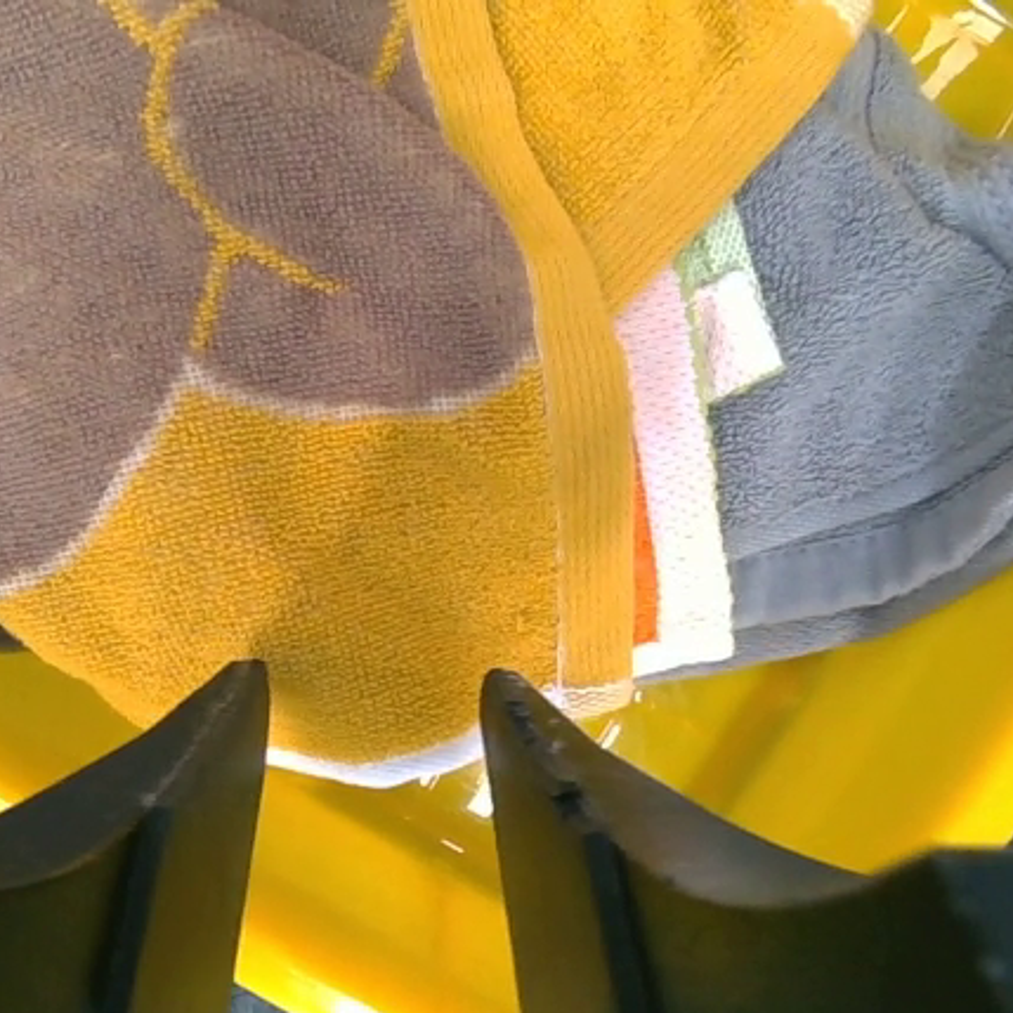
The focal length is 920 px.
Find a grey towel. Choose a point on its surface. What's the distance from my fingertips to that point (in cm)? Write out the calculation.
Where the fingertips would meet: pixel (374, 695), depth ≈ 14.9 cm
Grey towel: pixel (952, 272), depth ≈ 16.3 cm
Forward = object depth − fingertip depth = 16.3 − 14.9 = 1.4 cm
Right of the fingertips ≈ 10.3 cm
Down from the fingertips ≈ -7.4 cm
Distance = √(forward² + right² + down²) = √(1.4² + 10.3² + (-7.4)²) = 12.8 cm
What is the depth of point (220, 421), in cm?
15.2
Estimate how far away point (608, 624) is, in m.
0.168
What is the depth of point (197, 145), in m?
0.149
